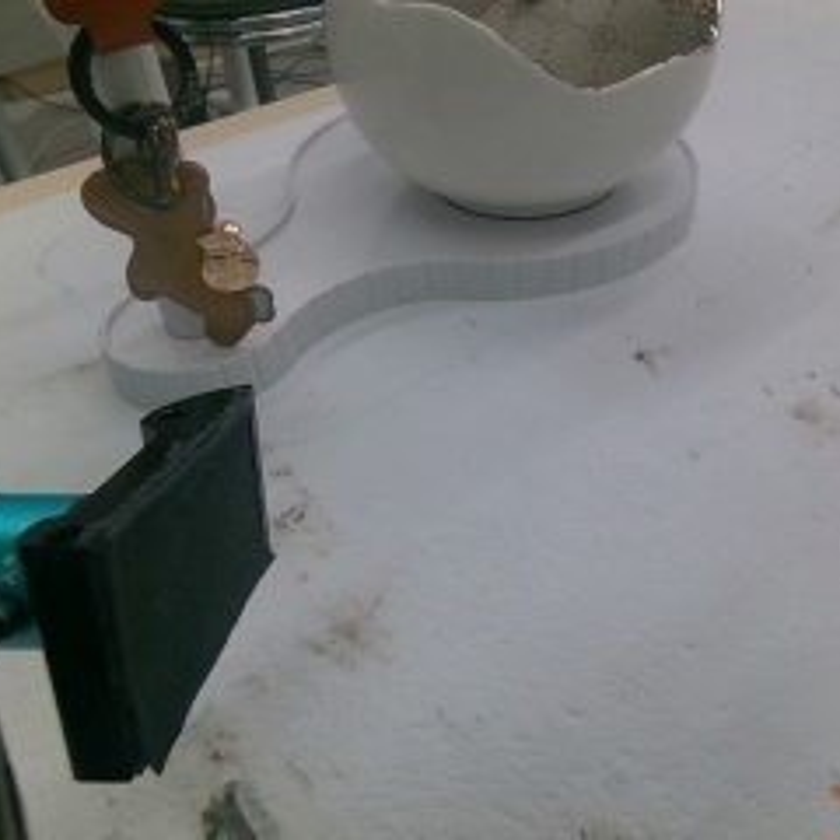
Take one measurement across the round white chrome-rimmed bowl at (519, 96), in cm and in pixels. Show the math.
True size ≈ 11.7 cm
Opposite edges: (348, 108), (694, 108)
Size in pixels = 694 − 348 = 346 px
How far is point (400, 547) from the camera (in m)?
0.19
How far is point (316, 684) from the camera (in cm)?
16.1
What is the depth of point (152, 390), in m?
0.22
